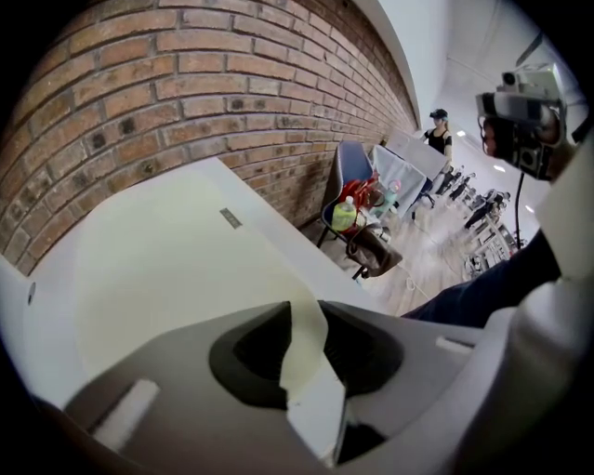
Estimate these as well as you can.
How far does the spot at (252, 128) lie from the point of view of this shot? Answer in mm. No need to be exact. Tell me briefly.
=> From the viewpoint of this photo, the spot at (252, 128) is 379 mm away.
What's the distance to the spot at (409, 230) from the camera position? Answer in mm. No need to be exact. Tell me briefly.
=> The distance between the lens and the spot at (409, 230) is 1604 mm.
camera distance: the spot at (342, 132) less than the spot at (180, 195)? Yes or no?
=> no
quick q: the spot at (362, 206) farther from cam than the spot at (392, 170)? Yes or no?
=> no
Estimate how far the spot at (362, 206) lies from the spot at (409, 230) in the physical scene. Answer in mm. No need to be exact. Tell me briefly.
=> Going straight from the spot at (409, 230) to the spot at (362, 206) covers 1430 mm.
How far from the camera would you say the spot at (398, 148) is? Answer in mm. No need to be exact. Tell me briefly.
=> From where the picture was taken, the spot at (398, 148) is about 1051 mm away.
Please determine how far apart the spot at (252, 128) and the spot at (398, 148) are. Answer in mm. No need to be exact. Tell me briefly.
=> A string stretched from the spot at (252, 128) to the spot at (398, 148) would measure 1422 mm.
